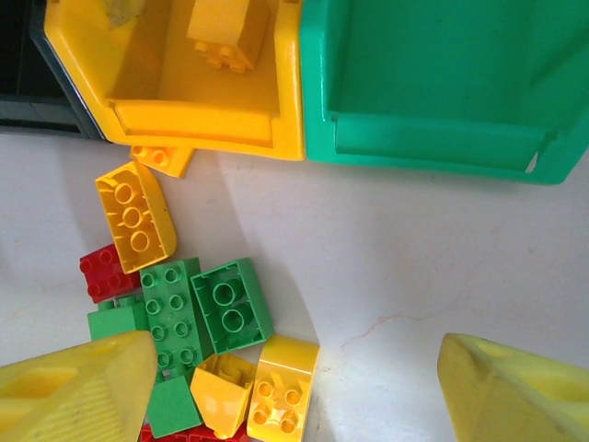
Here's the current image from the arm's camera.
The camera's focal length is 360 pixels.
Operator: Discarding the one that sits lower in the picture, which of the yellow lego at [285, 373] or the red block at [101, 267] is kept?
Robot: the red block
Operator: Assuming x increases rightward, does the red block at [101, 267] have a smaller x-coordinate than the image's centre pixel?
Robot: yes
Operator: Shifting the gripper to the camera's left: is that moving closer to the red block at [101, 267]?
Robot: yes
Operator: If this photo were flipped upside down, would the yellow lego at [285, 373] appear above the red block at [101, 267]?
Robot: yes
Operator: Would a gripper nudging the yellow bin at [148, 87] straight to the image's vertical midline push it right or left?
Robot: right
